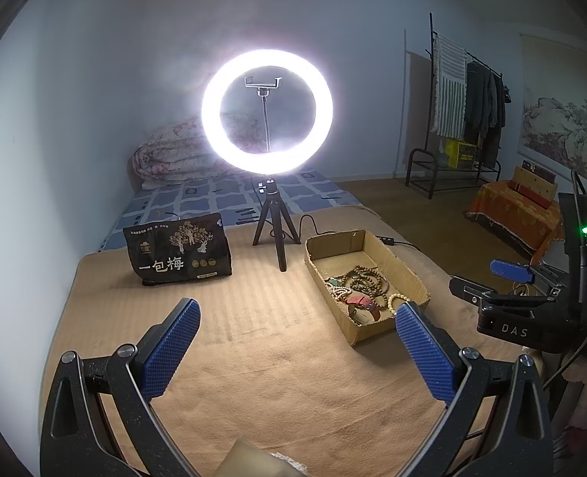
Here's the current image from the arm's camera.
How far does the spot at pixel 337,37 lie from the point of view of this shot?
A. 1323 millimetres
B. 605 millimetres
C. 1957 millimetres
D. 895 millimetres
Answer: A. 1323 millimetres
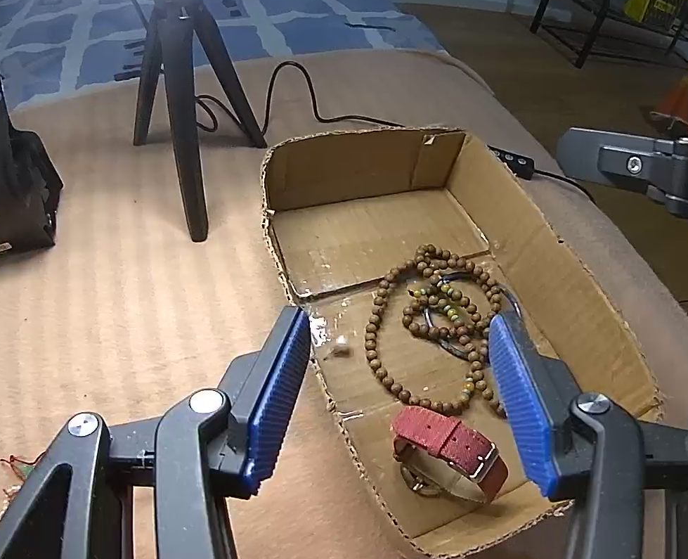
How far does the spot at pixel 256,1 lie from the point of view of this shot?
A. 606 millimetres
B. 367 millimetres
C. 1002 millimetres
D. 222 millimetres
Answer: A. 606 millimetres
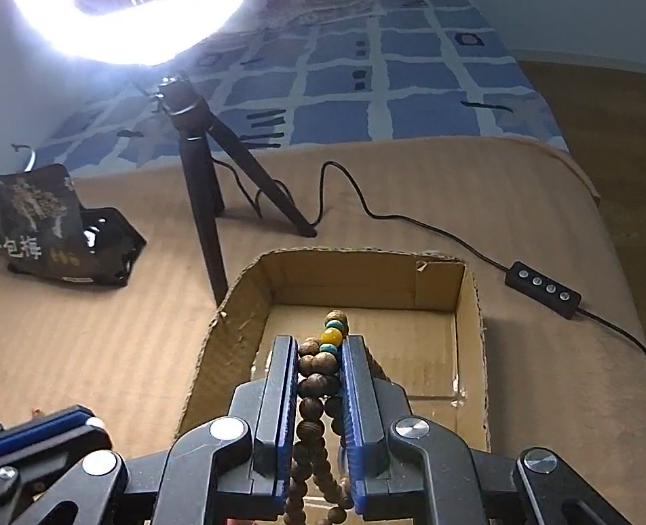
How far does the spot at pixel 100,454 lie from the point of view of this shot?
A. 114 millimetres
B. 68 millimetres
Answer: B. 68 millimetres
